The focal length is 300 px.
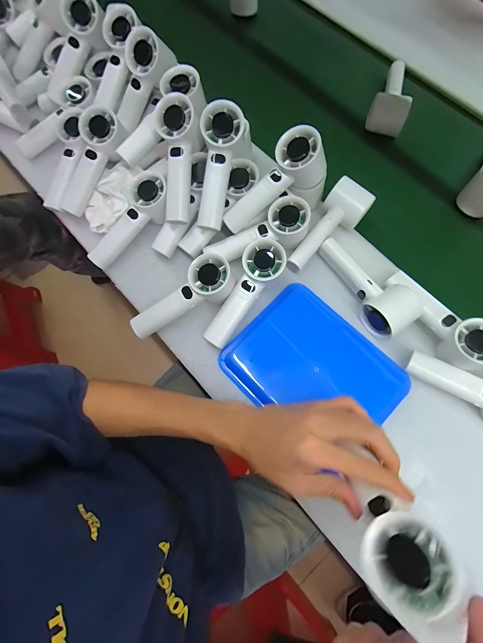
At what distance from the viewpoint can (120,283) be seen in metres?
0.452

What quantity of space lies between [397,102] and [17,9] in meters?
0.669

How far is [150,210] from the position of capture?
432 millimetres

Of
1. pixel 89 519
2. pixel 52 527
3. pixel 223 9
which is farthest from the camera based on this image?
pixel 223 9

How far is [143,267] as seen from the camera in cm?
45.8

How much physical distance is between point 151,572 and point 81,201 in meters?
0.492

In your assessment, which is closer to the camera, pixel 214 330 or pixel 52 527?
pixel 52 527

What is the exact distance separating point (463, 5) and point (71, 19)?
755 millimetres

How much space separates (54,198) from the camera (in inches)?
18.32

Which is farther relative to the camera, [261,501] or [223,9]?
[223,9]

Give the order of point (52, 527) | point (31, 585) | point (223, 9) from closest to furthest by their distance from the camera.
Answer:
point (31, 585) → point (52, 527) → point (223, 9)

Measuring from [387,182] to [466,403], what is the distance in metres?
0.384

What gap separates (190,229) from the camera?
0.437 meters

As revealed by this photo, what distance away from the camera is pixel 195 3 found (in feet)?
2.512

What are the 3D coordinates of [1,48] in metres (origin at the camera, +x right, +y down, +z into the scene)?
(-0.406, -0.462, 0.507)

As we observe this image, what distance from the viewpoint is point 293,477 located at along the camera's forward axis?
0.273m

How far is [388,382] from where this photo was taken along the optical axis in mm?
381

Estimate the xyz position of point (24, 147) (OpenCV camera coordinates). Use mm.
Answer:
(-357, -287, 494)

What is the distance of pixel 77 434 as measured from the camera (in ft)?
1.078

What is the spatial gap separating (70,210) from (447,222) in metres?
0.627

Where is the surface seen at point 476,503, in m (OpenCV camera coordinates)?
(0.305, 0.237, 0.389)

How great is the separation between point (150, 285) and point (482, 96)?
2.755 ft
